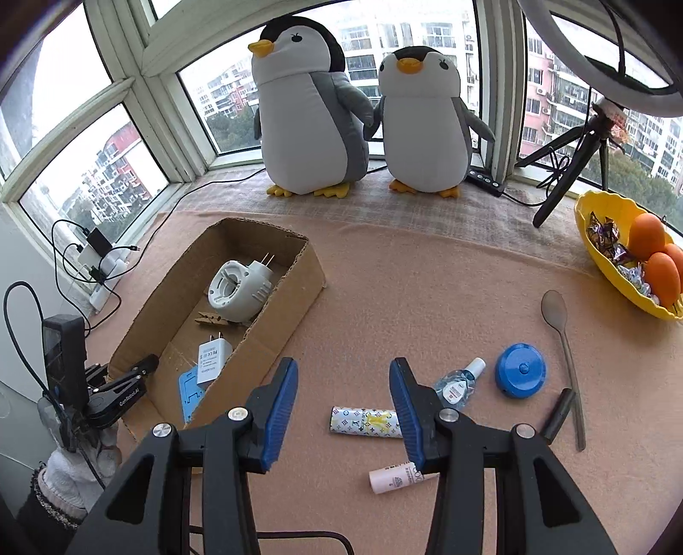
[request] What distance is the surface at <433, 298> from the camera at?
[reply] Looks like 25.7cm.
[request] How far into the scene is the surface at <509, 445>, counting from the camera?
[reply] 6.0cm from the camera.
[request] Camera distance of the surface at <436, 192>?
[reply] Around 33.9cm.
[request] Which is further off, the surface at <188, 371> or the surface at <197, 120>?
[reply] The surface at <197, 120> is the more distant one.
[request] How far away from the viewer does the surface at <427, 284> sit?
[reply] The surface at <427, 284> sits about 26.8cm away.
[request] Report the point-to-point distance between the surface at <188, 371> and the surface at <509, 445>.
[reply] Around 30.7cm.
